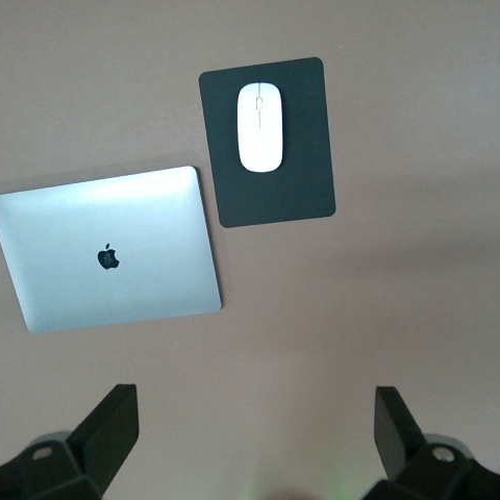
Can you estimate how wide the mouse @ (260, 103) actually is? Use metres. About 0.058 metres
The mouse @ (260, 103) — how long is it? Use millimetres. About 113 millimetres
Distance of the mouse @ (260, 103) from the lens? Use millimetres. About 516 millimetres
